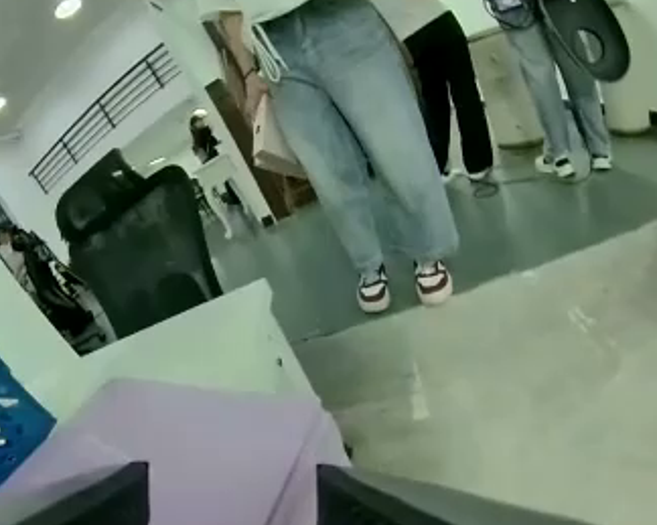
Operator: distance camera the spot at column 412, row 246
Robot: ~37.7 inches.
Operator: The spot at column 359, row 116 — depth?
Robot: ~31.7 inches.
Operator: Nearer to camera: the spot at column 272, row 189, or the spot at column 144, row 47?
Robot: The spot at column 272, row 189.
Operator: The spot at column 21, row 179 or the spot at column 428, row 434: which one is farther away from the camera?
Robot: The spot at column 21, row 179.
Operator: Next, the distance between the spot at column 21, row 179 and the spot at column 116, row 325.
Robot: ~315.0 inches.
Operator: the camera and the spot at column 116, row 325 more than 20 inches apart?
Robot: Yes.
